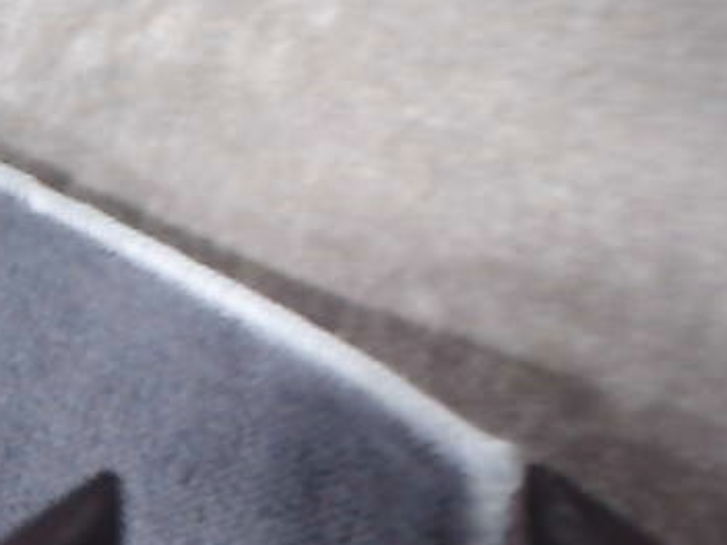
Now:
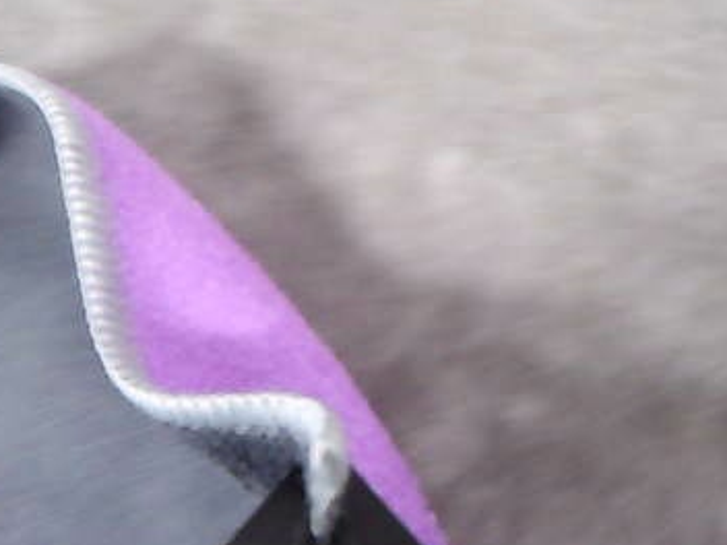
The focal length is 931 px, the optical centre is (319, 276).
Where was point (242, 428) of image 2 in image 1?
moved
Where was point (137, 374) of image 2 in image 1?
moved
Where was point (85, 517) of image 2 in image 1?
out of view
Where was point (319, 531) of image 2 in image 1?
on the gripper
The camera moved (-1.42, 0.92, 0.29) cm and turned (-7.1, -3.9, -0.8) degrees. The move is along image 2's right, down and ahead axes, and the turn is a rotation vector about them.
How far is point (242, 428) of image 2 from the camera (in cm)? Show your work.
Match in image 1: it moved, so can't triangulate
Estimated depth ~ 12.9 cm
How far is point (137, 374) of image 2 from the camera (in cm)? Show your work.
Match in image 1: it moved, so can't triangulate
Estimated depth ~ 15.1 cm
